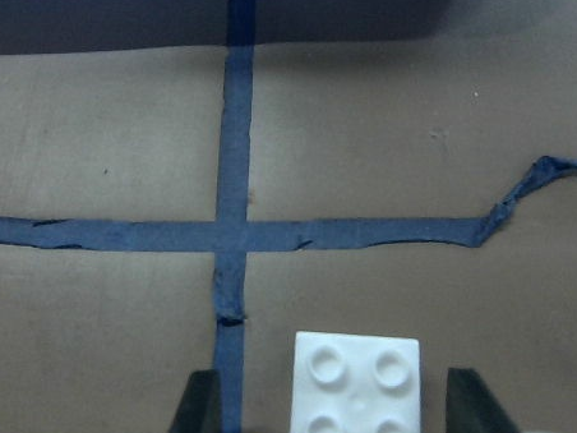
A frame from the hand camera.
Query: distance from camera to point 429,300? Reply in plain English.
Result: The camera sees point 429,300 at a depth of 7.0in.
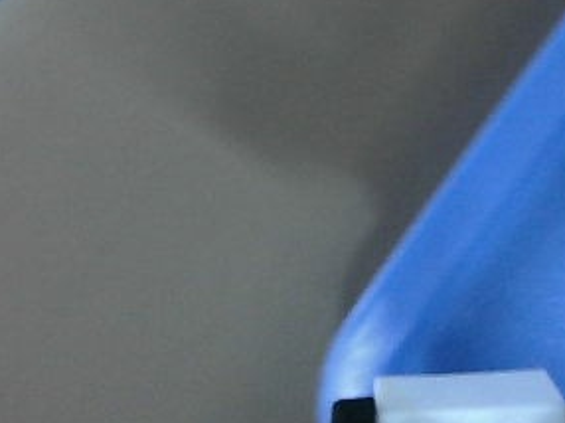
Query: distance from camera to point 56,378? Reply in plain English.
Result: The camera sees point 56,378 at a depth of 10.6in.
